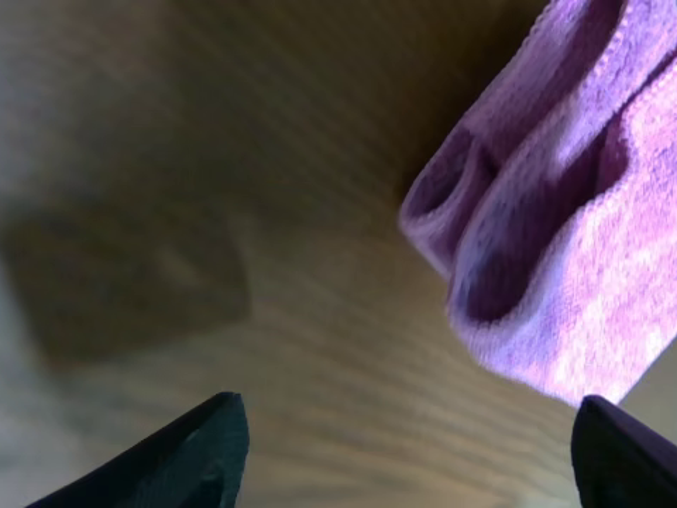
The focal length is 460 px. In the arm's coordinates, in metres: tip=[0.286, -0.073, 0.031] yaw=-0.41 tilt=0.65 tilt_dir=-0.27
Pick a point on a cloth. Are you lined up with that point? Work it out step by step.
Cloth: at (622, 213)
Where the gripper would land if it went straight down: (305, 328)
Gap right in the picture ≈ 0.070 m
Gap up in the picture ≈ 0.033 m
Picture right, in the arm's axes = (cos(yaw), sin(yaw)) = (cos(-0.41), sin(-0.41)) = (0.917, -0.399)
Picture up, in the arm's axes = (-sin(yaw), cos(yaw)) = (0.399, 0.917)
Move = gap right × picture right + gap up × picture up = 0.070 × (0.917, -0.399) + 0.033 × (0.399, 0.917) = (0.077, 0.002) m
New position = tip + move = (0.286, -0.073) + (0.077, 0.002) = (0.363, -0.071) m
Length of the move = √(0.077² + 0.002²) = 0.077 m
Lined up (within 0.02 m)? 0.077 ≥ 0.02, so no
